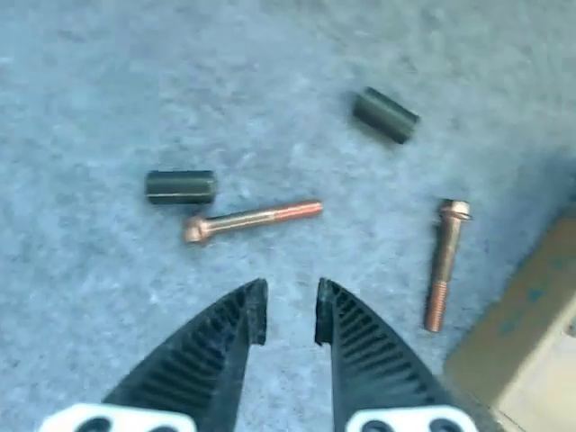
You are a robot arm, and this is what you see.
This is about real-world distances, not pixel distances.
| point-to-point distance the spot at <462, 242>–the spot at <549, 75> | 11 cm |
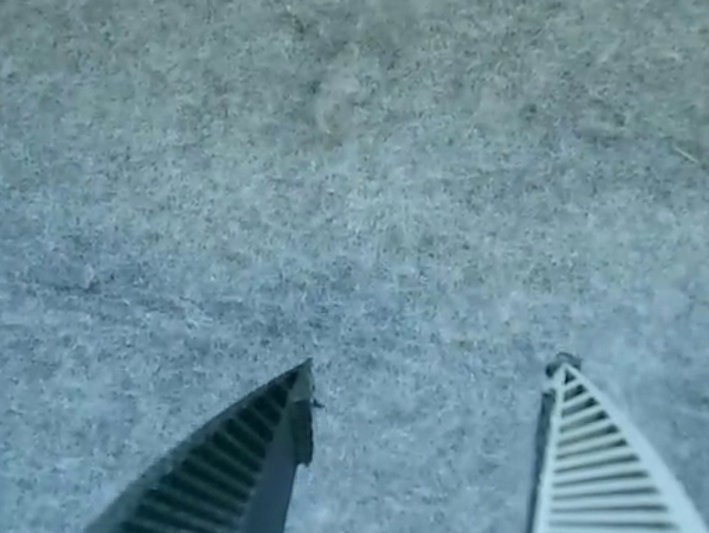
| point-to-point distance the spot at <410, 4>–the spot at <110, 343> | 16 cm |
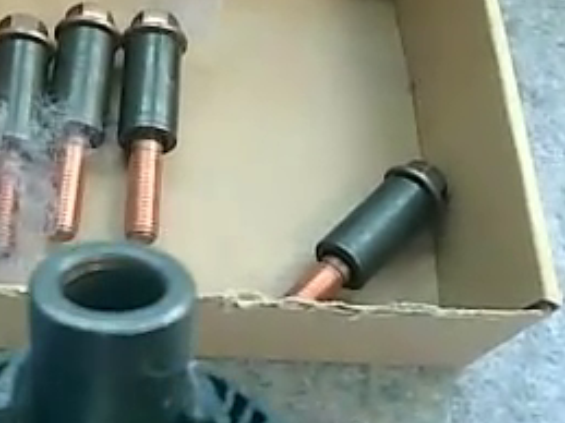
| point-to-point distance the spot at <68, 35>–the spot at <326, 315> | 12 cm |
